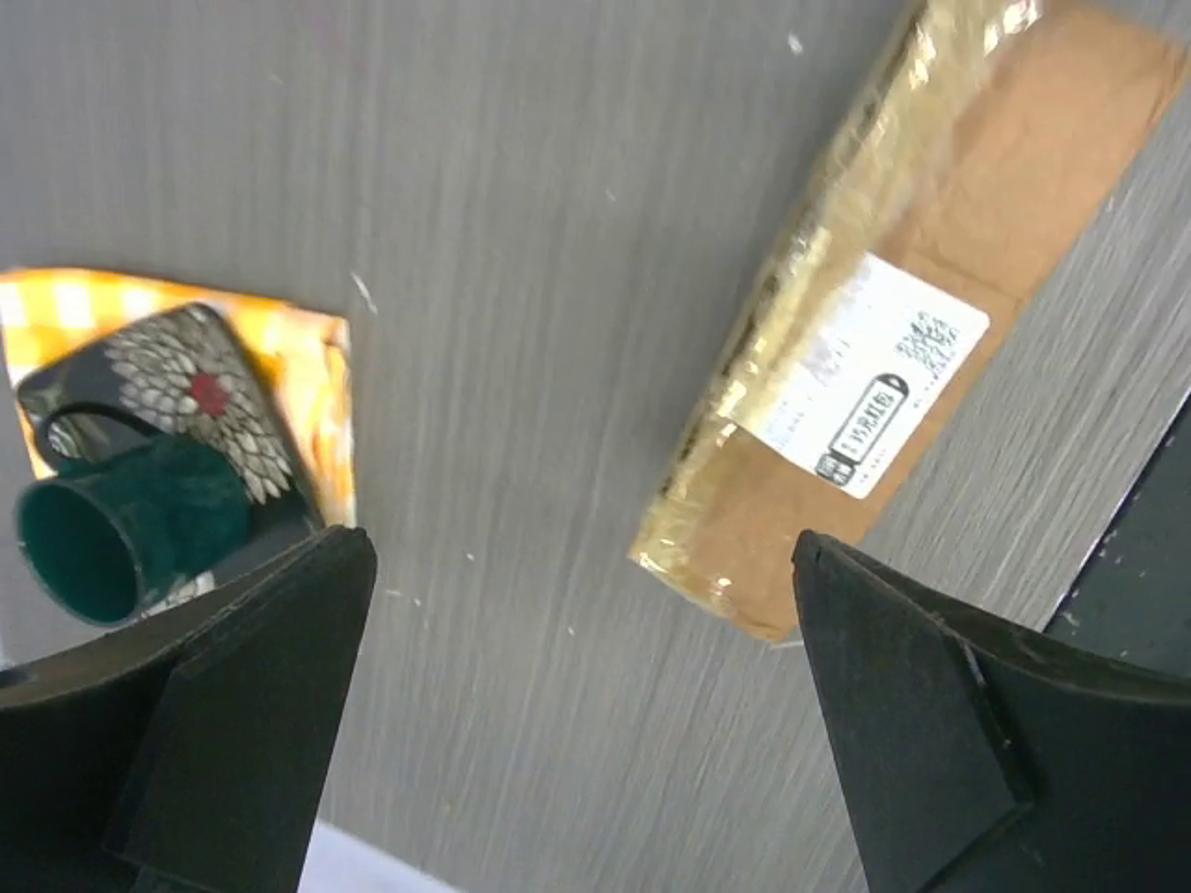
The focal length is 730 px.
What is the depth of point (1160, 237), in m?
0.271
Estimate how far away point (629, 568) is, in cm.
39.7
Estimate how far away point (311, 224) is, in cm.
38.6
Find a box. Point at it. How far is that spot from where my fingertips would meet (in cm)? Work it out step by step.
Where the fingertips would meet: at (580, 540), depth ≈ 14.9 cm
Box: at (1002, 116), depth ≈ 21.4 cm
Ahead = object depth − fingertip depth = 21.4 − 14.9 = 6.5 cm
Right of the fingertips ≈ 12.3 cm
Down from the fingertips ≈ -11.7 cm
Total distance = √(ahead² + right² + down²) = √(6.5² + 12.3² + (-11.7)²) = 18.2 cm
